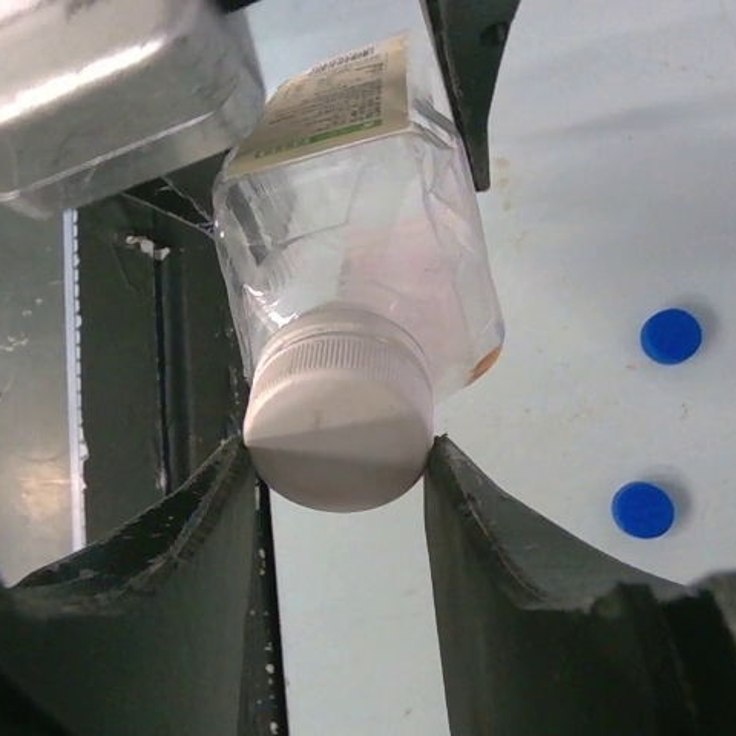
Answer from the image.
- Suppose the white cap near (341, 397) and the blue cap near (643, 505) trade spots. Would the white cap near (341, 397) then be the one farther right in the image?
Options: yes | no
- yes
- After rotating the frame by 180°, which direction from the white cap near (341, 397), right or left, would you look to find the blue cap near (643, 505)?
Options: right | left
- left
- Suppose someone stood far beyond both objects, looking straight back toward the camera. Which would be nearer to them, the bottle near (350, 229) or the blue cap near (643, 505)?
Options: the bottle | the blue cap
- the blue cap
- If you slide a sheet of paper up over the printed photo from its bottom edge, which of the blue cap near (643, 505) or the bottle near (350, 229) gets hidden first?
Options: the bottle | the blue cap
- the blue cap
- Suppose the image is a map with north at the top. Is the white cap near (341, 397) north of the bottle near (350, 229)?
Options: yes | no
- no
